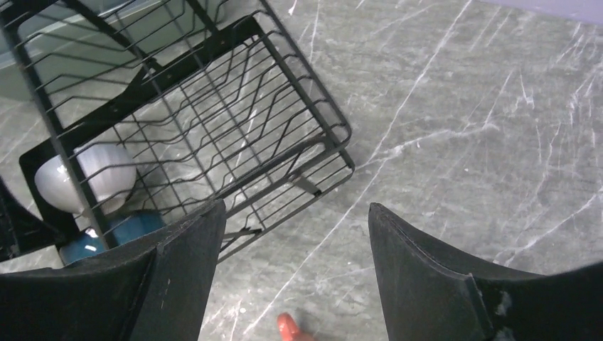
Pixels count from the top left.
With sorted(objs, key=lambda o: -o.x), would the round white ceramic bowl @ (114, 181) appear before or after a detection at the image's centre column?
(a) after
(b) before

a

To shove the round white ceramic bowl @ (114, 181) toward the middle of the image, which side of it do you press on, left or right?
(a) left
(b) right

a

